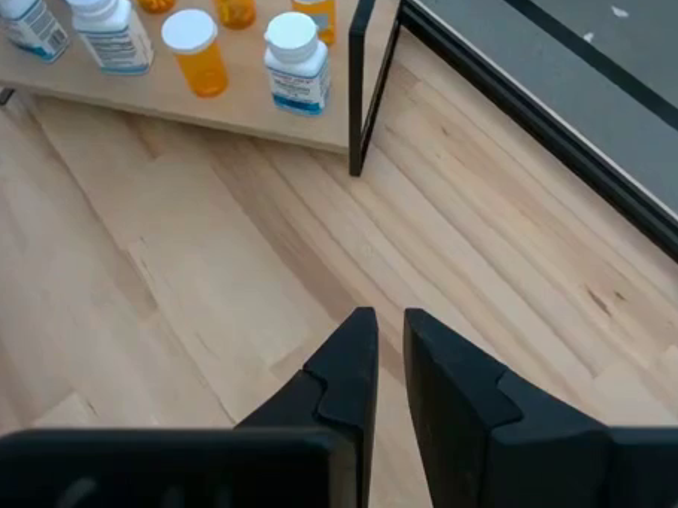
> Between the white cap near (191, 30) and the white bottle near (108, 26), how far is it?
About 3.0 inches.
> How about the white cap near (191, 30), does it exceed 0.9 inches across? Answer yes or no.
Yes.
